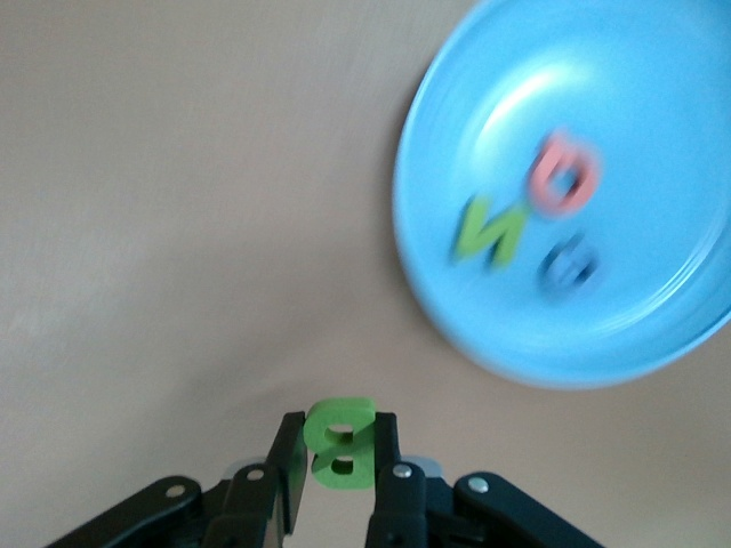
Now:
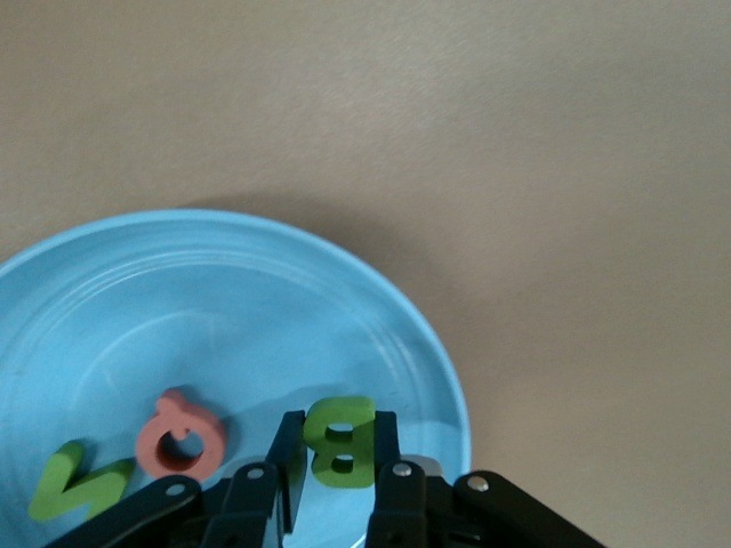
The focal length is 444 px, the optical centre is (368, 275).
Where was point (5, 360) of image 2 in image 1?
[430, 130]
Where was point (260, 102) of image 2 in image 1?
out of view
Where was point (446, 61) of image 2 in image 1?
out of view
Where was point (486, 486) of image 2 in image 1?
on the gripper
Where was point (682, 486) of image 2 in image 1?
out of view
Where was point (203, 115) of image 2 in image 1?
out of view
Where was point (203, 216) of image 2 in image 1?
out of view
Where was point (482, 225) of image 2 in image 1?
out of view
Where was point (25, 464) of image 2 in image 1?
[443, 220]
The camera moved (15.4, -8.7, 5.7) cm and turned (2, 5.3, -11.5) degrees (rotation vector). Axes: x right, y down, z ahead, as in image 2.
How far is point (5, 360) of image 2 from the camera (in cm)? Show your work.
Match in image 1: (430, 130)
Lens distortion: small
With the camera's turn undone = (430, 130) rotated by (-2, -5.3, 11.5) degrees = (414, 159)
Shift in x = 414 − 5 = 409 px
Pixels from centre = 414 − 368 = 46 px
Depth = (focal length × move right − pixels from centre × move ahead) ÷ shift = (444 × 15.4 − 46 × 5.7) ÷ 409 = (6837.6 − 262.2) ÷ 409 = 6575.4 ÷ 409 = 16.1 cm
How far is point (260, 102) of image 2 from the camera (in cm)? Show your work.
Match in image 1: out of view, so can't triangulate
Depth ≈ 15.9 cm
